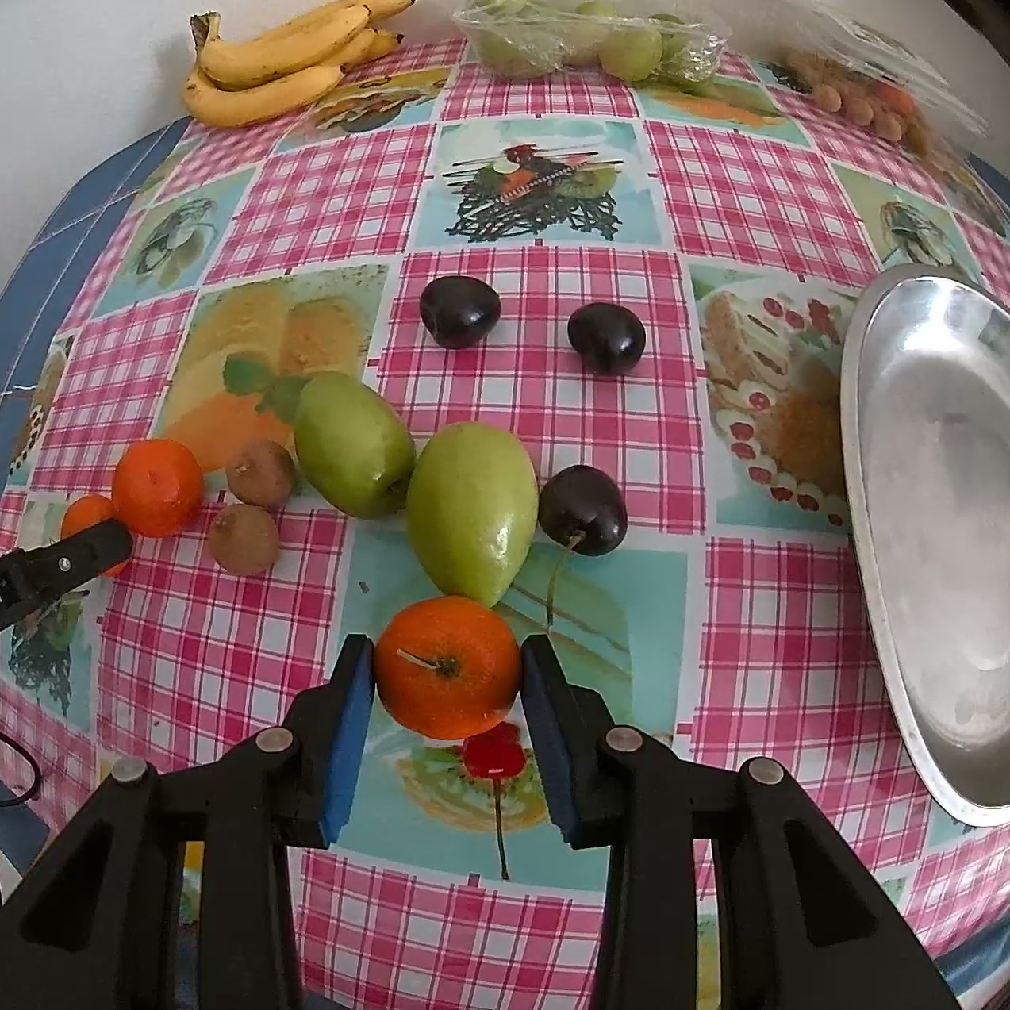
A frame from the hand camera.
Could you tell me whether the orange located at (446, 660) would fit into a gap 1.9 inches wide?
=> Yes.
